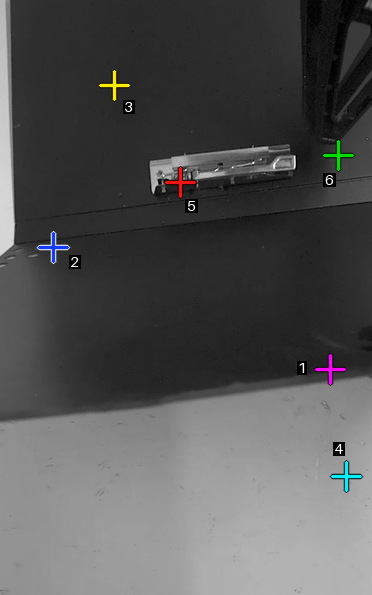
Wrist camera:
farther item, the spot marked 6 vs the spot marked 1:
spot marked 6
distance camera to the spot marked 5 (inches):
10.6
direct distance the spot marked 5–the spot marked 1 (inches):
8.5
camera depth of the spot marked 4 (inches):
7.8
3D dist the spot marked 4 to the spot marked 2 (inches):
9.6
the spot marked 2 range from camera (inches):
10.3
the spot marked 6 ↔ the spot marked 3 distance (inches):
6.8
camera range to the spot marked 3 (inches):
12.2
